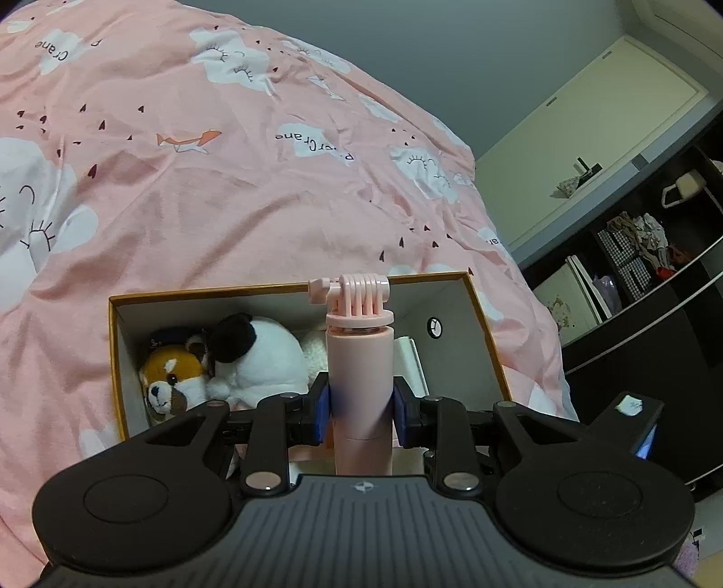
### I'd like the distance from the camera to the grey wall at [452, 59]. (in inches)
about 66.1 in

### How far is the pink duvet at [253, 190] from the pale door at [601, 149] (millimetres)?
about 2248 mm

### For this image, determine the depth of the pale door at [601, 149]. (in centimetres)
about 160.0 cm

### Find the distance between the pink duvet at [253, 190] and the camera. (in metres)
about 0.339 m

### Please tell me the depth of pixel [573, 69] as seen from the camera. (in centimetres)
about 168.9 cm

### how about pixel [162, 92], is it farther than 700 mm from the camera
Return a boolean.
false

